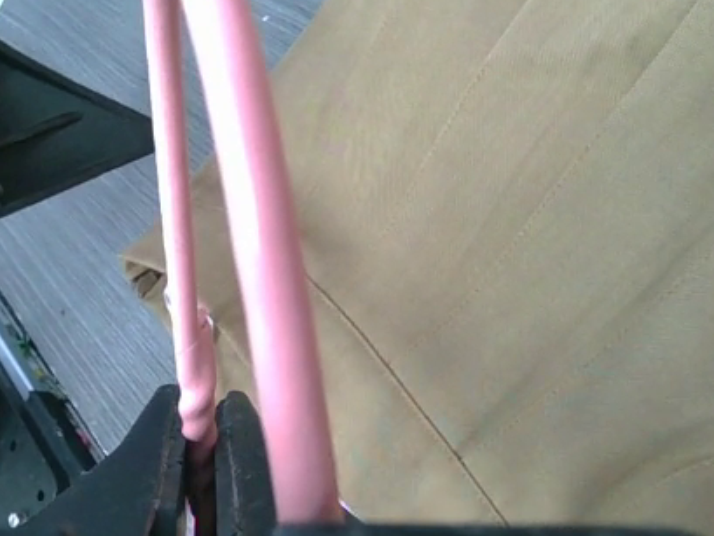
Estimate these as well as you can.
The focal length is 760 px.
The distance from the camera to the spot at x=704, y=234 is 220 mm.
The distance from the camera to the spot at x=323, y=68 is 309 mm.
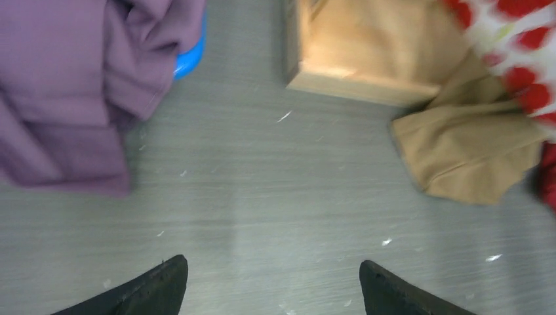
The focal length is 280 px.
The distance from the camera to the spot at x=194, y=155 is 318 mm.
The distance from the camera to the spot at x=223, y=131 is 335 mm.
